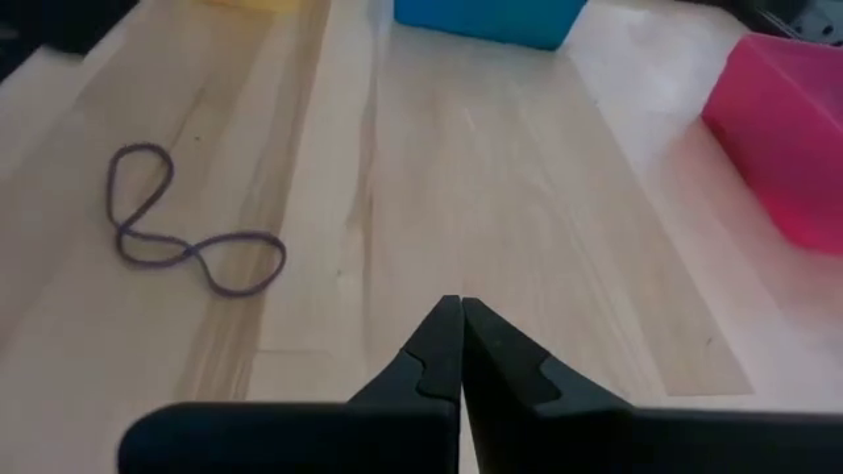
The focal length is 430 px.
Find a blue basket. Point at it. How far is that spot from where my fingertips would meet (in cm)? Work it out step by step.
Where the fingertips would meet: at (466, 312), depth ≈ 10.9 cm
Blue basket: at (531, 24), depth ≈ 39.8 cm
Forward = object depth - fingertip depth = 39.8 - 10.9 = 28.9 cm
Right of the fingertips ≈ 9.0 cm
Down from the fingertips ≈ -22.1 cm
Total distance = sqrt(forward^2 + right^2 + down^2) = sqrt(28.9^2 + 9.0^2 + (-22.1)^2) = 37.5 cm
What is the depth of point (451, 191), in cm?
26.4
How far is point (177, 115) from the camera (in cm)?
26.9
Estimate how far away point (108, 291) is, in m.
0.186
